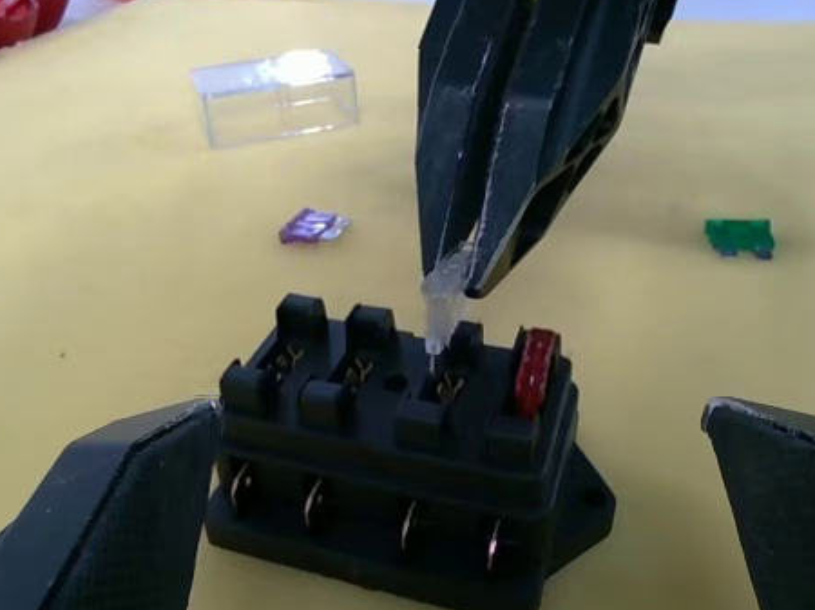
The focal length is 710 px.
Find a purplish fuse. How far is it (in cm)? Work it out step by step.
Location: (310, 227)
Edges: (283, 226), (348, 226)
Span in pixels = 348 - 283 = 65 px
Real span ≈ 2.2 cm
Depth = focal length * real span / span in pixels = 710 * 2.2 / 65 = 24.0 cm
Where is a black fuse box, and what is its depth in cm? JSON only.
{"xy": [408, 460], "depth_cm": 12.3}
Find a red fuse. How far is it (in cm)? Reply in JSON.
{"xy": [536, 368], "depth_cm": 12.2}
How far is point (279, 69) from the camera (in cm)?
31.5
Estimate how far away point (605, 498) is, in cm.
13.7
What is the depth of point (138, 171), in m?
0.285
